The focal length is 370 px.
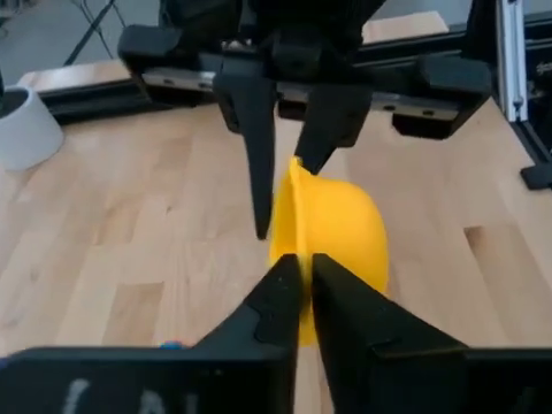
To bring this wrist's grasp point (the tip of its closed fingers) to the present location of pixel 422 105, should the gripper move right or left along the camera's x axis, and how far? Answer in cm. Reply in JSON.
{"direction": "right", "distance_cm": 6.6}

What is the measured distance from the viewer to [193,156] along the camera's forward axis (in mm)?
470

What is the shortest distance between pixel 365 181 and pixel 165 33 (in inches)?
10.57

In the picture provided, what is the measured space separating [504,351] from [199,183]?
41.9 centimetres

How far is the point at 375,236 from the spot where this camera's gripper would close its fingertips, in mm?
35

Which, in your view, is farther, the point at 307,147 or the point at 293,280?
the point at 307,147

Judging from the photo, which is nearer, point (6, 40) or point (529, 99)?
point (529, 99)

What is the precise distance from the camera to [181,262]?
1.207 feet

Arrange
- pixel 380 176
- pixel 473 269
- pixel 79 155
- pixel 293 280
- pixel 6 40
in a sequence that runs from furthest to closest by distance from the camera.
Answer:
pixel 6 40 → pixel 79 155 → pixel 380 176 → pixel 473 269 → pixel 293 280

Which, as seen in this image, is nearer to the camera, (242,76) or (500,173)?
(242,76)

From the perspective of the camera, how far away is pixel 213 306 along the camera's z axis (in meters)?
0.332

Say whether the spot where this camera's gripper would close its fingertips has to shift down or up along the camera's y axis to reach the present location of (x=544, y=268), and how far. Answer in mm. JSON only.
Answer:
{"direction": "down", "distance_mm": 31}

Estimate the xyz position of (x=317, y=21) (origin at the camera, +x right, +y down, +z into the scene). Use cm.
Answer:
(2.0, -9.1, 18.3)

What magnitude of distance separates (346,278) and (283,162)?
358 mm

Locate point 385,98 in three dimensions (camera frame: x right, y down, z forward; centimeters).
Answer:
(5.5, -5.5, 19.0)

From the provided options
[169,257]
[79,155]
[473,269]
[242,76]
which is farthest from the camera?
[79,155]

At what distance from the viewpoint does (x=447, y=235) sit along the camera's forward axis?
13.58 inches

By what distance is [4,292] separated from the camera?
14.75 inches

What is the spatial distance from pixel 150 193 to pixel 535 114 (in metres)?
0.555

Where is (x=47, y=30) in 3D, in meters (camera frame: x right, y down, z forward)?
(-1.969, -1.522, 3.150)

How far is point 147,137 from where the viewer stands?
0.511m

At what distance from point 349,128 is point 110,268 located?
11.52 inches

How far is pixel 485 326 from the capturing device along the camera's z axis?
0.288 meters

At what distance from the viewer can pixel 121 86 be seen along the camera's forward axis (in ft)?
1.858

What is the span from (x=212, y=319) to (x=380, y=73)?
0.788ft

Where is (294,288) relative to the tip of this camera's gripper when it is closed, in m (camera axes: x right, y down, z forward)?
(-0.003, -0.002, -0.027)

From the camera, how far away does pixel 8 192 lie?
478mm
